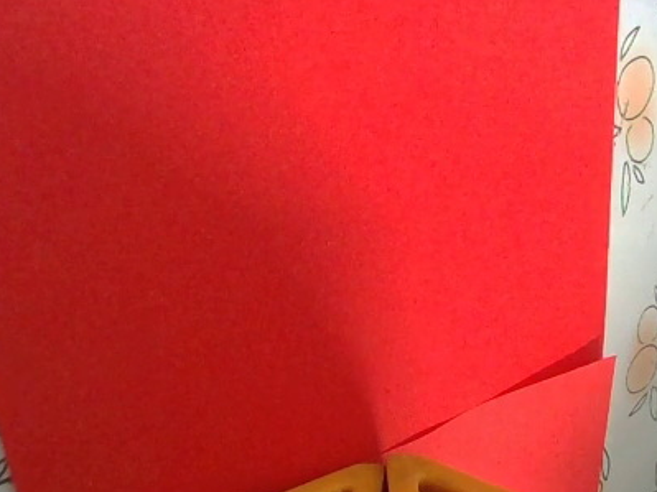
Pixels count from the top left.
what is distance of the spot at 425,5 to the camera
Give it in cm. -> Approximately 8.2 cm
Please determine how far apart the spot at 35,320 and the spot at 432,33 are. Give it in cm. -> Approximately 5.8 cm
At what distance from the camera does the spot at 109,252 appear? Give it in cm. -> Approximately 6.5 cm
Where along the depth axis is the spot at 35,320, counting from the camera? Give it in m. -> Approximately 0.063 m
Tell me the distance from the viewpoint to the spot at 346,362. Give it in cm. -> Approximately 8.6 cm
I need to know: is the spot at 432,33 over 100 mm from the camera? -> No
